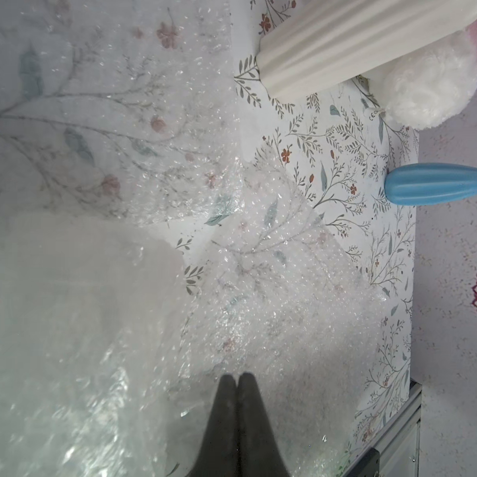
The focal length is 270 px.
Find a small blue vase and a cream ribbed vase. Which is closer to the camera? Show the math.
Small blue vase: pixel (427, 183), depth ≈ 36.8 cm
Cream ribbed vase: pixel (340, 37), depth ≈ 18.2 cm
Depths: 18.2 < 36.8
Answer: cream ribbed vase
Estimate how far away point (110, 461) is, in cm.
17.5
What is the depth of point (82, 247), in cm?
15.9
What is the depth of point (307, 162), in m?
0.292
